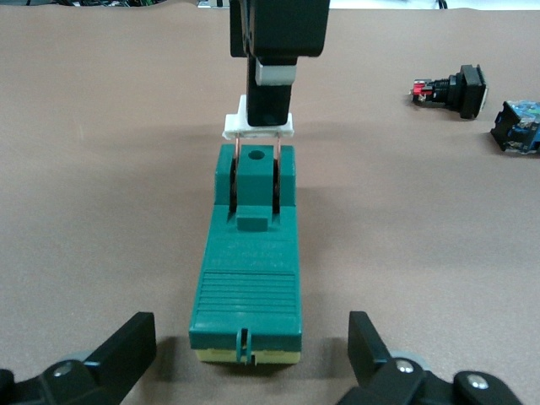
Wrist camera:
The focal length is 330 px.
Prompt: Say the depth of the point at x=219, y=136. No need to be exact. Say it as you would aloud.
Response: Two hundred seventy-nine millimetres.

Prompt: Does the point at x=35, y=284 sit beyond the 100 millimetres mark from the camera? Write 1 for yes and 0 for no.
Response: 1

Prompt: How far from the camera would you say the load switch located at x=249, y=262 is? No need to be exact. Say it as you would aloud.
Response: One hundred forty-four millimetres.

Prompt: When you look at this picture and think about how far things are from the camera, which would you say is nearer, the point at x=303, y=374 or the point at x=383, y=132?
Response: The point at x=303, y=374.

